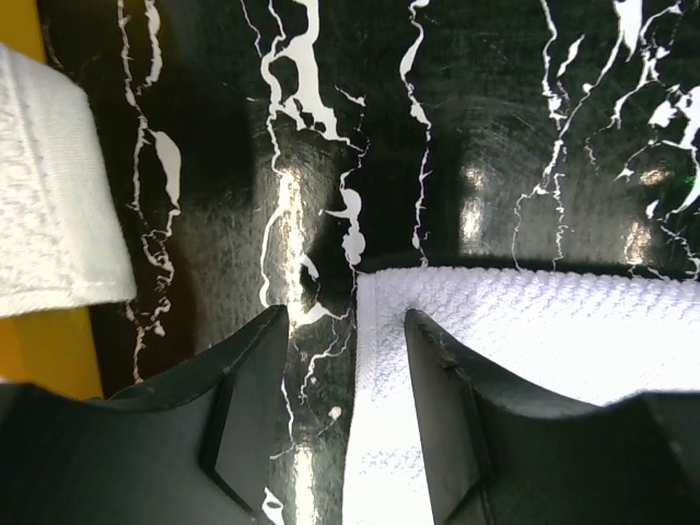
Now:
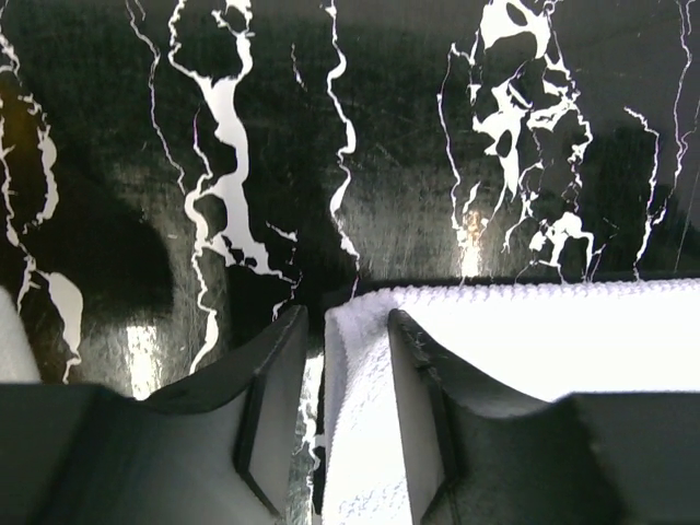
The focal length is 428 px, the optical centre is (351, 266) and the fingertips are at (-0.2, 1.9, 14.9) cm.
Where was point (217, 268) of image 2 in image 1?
[289, 133]
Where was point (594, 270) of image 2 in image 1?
out of view
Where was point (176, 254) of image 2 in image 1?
[254, 117]
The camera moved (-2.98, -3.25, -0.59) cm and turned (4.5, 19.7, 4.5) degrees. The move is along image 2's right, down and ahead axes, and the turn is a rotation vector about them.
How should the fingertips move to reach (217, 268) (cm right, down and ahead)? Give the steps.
In image 1: (289, 133)
Lens distortion: small
With the camera's turn undone = (289, 133) rotated by (-4.5, -19.7, -4.5) degrees = (117, 167)
Disparity in y = 167 - 268 = -101 px
Pixels from centre = 167 - 266 = -99 px
Depth = (focal length * move down - pixels from centre * move ahead) / disparity = (428 * (-3.25) - (-99) * (-0.59)) / (-101) = (-1391 - 58.41) / (-101) = -1449.41 / (-101) = 14.4 cm
Right of the camera = (x - centre x) * depth / focal length = (217 - 351) * 14.4 / 428 = -4.5 cm
Down from the camera = (y - centre y) * depth / focal length = (268 - 266) * 14.4 / 428 = 0.1 cm
Offset = (right, down, depth) - fingertips = (-4.5, 0.1, 14.4) - (-0.2, 1.9, 14.9) = (-4.3, -1.8, -0.5) cm
Between the fingers? maybe
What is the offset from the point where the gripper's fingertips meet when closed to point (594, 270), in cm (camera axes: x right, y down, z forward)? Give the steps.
In image 1: out of view, so can't triangulate
Depth by eye: about 18.0 cm
Right of the camera = (x - centre x) * depth / focal length = (594 - 351) * 18.0 / 428 = 10.2 cm
Down from the camera = (y - centre y) * depth / focal length = (270 - 266) * 18.0 / 428 = 0.2 cm
Offset = (right, down, depth) - fingertips = (10.2, 0.2, 18.0) - (-0.2, 1.9, 14.9) = (10.4, -1.7, 3.1) cm
Between the fingers? no
